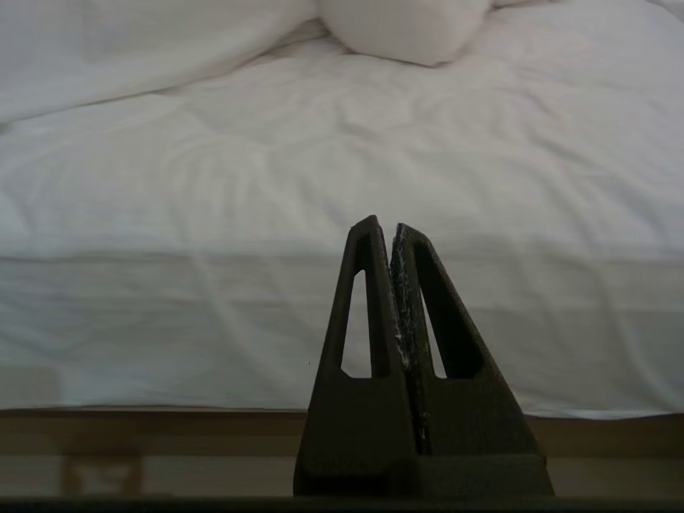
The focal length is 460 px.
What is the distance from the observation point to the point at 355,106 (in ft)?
1.82

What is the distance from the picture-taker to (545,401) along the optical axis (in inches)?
19.77

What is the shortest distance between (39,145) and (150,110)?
0.13 m

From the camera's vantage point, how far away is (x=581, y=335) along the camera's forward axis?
434 mm

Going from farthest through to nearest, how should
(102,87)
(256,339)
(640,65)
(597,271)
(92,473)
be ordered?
(92,473) → (640,65) → (102,87) → (256,339) → (597,271)

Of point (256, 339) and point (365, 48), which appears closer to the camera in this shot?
point (256, 339)

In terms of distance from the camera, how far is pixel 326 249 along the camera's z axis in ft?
1.37

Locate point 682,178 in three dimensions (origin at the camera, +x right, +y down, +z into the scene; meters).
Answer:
(0.322, -0.074, 0.426)

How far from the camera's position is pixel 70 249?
435mm

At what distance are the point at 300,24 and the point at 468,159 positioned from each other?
39.1 cm

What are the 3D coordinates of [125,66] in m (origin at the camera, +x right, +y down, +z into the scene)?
(-0.275, -0.240, 0.593)

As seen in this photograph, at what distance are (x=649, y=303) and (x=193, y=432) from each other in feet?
2.19

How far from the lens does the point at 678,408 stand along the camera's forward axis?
493 mm

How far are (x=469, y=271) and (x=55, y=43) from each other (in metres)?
0.56

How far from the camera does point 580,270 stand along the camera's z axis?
40.3 cm

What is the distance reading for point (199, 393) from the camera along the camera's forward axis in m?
0.52

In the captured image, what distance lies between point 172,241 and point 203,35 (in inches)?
12.89

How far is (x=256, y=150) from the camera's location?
0.49 meters

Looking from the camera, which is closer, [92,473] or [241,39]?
[241,39]

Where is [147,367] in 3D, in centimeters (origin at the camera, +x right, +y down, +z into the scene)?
(-21.2, 12.1, 50.7)

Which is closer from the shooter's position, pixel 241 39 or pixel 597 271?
pixel 597 271

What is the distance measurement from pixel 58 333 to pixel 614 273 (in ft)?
1.80

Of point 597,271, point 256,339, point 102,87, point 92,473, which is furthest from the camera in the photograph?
point 92,473
